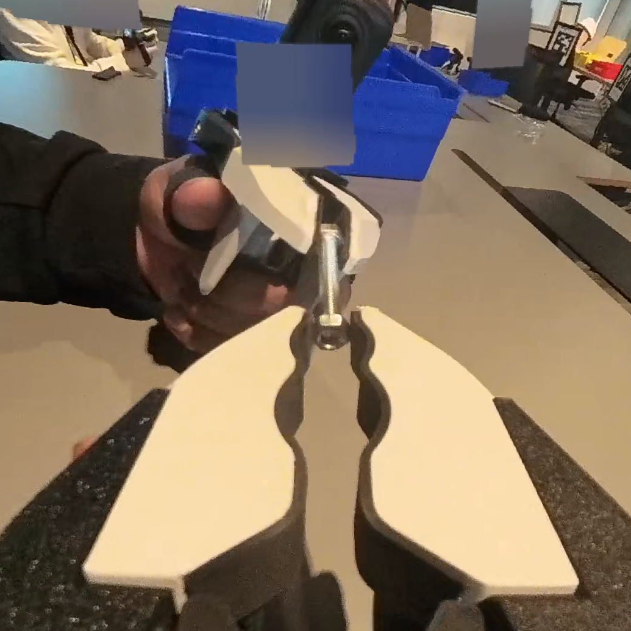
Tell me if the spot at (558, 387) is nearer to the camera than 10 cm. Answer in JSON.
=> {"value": false}
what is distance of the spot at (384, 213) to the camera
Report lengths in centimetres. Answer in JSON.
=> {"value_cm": 49.0}
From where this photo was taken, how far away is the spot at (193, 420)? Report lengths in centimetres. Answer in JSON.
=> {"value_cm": 8.6}
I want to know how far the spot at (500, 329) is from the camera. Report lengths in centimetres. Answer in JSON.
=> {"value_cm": 36.5}
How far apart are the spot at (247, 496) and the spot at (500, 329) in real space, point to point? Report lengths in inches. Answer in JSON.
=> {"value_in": 13.0}
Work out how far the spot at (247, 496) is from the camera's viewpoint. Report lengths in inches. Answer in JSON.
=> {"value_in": 2.8}
